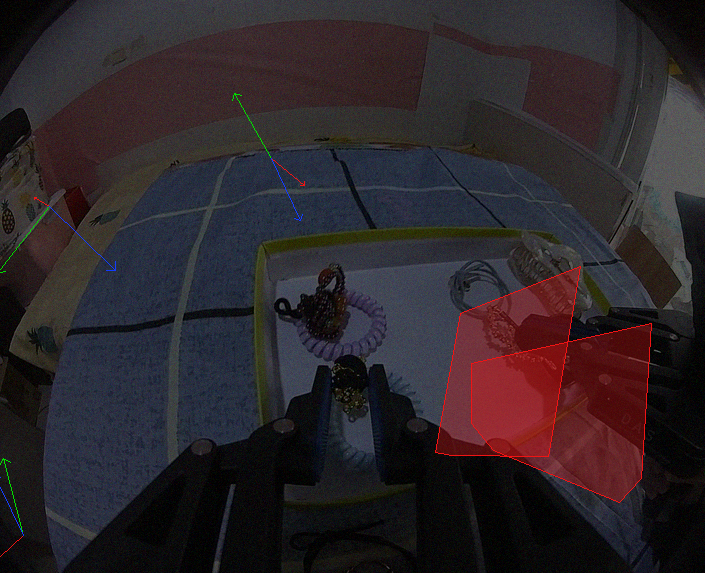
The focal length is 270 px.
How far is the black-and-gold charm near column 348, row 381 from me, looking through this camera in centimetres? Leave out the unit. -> 11.8
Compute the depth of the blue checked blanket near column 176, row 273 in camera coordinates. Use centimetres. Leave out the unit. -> 18.9
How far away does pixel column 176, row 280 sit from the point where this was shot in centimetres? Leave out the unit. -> 18.4
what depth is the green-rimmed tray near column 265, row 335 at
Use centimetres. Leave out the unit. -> 13.1
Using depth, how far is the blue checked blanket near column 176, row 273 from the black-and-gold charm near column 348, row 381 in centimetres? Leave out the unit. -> 16.8
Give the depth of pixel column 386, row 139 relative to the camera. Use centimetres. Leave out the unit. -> 116.4
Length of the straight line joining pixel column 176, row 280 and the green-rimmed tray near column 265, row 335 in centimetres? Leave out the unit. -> 11.4
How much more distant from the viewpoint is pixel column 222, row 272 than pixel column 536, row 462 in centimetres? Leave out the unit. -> 8.3
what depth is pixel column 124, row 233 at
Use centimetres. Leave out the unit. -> 22.5
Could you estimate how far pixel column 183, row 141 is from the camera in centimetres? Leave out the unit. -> 94.9
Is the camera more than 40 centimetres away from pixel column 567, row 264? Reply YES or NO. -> NO
